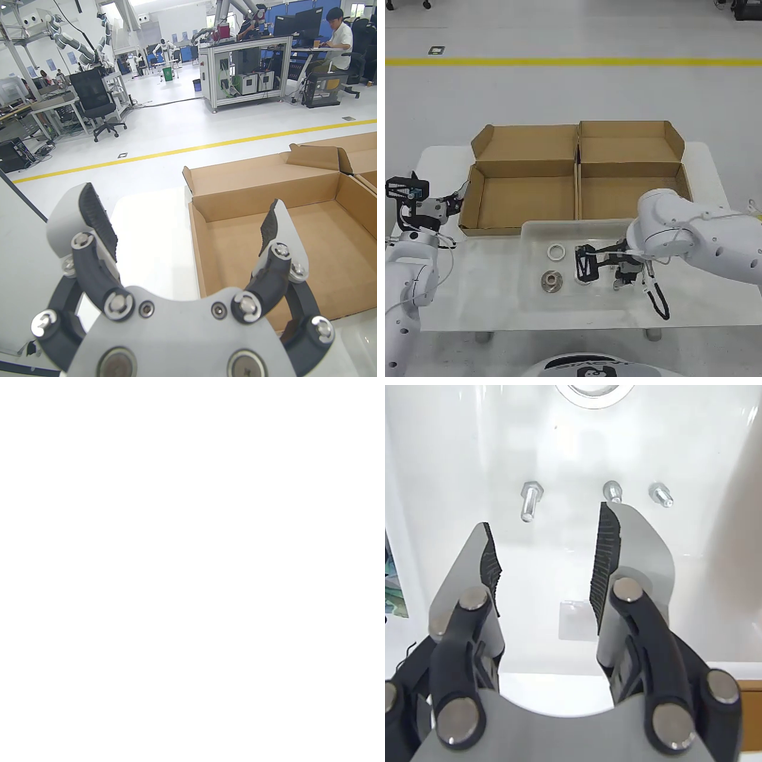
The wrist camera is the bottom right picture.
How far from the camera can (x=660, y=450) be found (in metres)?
0.17

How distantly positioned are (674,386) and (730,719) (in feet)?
0.54

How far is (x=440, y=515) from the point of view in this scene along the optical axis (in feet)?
0.45

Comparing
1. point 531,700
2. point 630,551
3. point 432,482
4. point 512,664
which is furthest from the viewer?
point 531,700

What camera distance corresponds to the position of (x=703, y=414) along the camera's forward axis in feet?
0.53

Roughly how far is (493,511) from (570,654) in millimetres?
114

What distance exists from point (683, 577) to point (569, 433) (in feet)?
0.46

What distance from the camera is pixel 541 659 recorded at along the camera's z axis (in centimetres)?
15.4

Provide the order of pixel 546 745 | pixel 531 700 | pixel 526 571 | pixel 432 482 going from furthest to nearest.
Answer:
pixel 531 700 → pixel 526 571 → pixel 432 482 → pixel 546 745

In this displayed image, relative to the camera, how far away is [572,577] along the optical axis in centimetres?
24.4

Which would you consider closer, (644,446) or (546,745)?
(546,745)

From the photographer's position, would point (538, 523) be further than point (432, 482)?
Yes

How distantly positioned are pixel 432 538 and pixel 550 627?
8.0cm

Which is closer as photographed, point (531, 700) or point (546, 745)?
point (546, 745)

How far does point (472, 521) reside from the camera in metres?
0.21

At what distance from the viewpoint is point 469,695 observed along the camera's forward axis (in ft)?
0.22

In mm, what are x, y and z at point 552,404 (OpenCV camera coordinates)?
(-14, -101, 158)

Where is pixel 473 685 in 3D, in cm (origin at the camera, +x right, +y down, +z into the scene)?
(-2.3, 2.5, 6.8)

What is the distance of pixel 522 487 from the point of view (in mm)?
192

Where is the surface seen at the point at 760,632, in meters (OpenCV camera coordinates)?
(0.109, 0.035, 0.171)

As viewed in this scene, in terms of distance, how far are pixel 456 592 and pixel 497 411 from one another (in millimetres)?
125

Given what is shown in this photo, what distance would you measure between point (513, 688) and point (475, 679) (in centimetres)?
29.7

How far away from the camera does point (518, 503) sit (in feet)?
0.66
